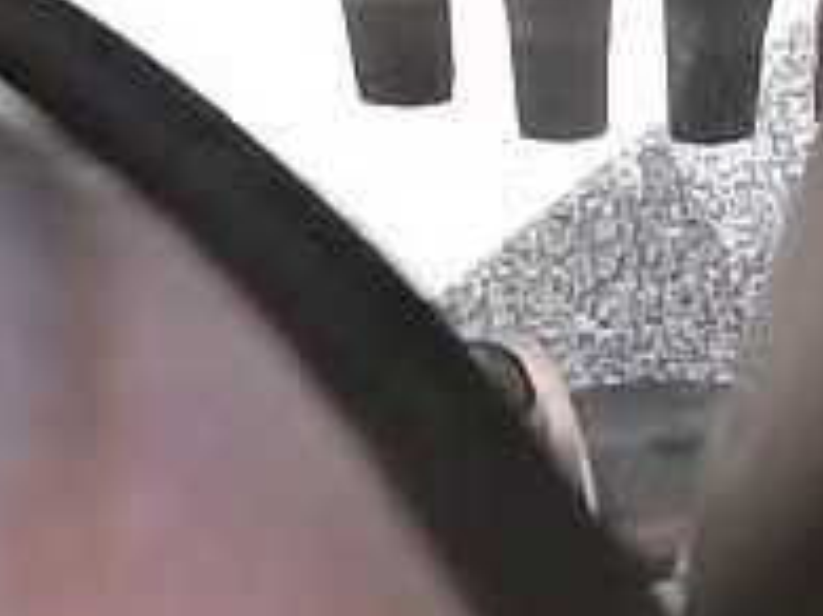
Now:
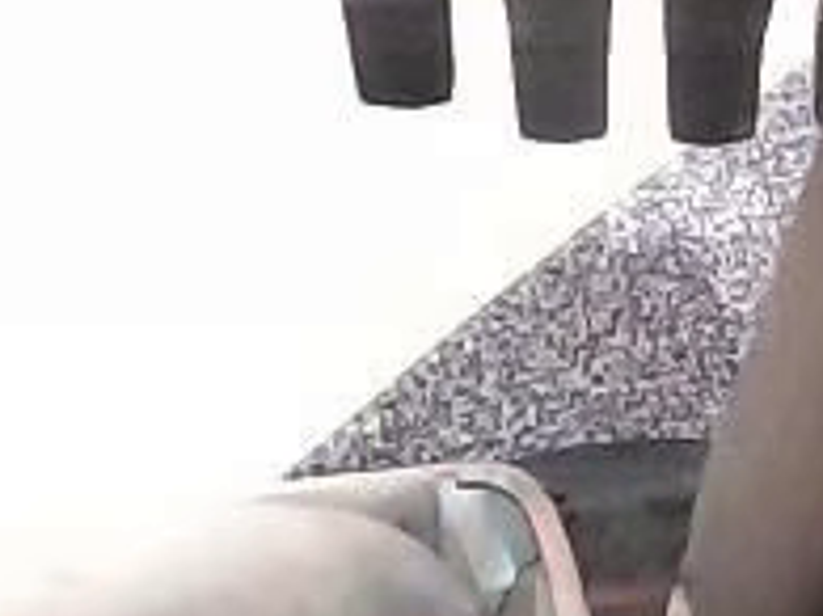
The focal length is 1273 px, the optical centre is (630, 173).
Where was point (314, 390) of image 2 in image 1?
hidden
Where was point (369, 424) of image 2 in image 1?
hidden
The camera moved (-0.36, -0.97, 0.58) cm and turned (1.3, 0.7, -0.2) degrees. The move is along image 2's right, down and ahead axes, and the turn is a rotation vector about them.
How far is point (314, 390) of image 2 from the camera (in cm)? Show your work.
Match in image 1: hidden, so can't triangulate
Depth by eye ~ 47.1 cm
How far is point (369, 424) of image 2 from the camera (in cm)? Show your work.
Match in image 1: hidden, so can't triangulate
Depth by eye ~ 48.1 cm
